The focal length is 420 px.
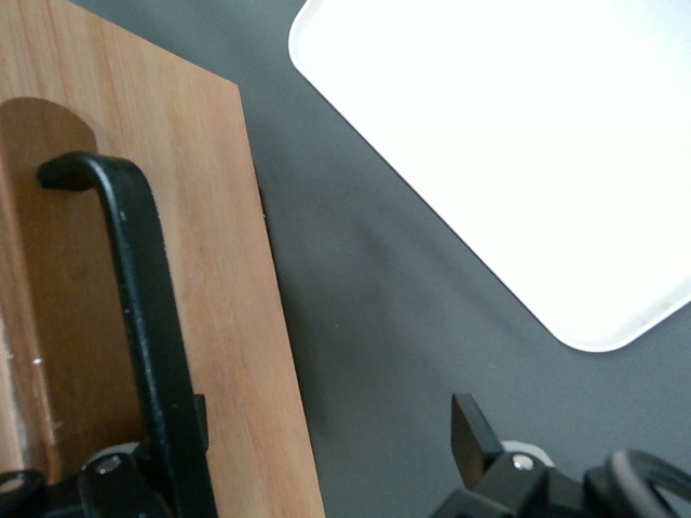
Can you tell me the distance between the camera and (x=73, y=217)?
0.458 ft

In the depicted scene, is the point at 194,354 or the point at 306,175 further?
the point at 306,175

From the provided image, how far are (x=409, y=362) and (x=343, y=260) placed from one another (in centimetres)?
11.0

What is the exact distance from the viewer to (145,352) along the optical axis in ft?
0.350

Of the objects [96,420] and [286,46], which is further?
[286,46]

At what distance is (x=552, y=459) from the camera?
0.327 metres

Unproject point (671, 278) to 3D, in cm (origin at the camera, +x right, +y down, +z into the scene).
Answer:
(21.9, 1.3, 28.2)

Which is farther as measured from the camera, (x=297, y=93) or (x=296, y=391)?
(x=297, y=93)

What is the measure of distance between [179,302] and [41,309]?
0.062 m

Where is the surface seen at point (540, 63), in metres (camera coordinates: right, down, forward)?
(0.141, -0.146, 0.305)

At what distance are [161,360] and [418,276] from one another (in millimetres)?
274

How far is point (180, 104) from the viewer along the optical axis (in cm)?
21.3

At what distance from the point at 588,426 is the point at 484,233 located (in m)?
0.167

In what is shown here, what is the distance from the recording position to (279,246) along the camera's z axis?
1.378 feet

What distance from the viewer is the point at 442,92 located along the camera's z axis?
337 millimetres

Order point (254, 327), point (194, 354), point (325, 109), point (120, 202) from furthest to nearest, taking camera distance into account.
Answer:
point (325, 109), point (254, 327), point (194, 354), point (120, 202)

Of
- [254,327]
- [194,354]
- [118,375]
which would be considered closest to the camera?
[118,375]

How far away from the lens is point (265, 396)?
0.702 feet

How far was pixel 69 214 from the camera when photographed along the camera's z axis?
0.139m

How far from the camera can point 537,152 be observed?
1.020 feet

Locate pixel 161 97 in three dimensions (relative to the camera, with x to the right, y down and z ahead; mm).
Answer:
(-92, -79, 201)

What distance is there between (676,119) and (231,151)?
0.950 ft

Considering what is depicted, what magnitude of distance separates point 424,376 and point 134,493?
310mm
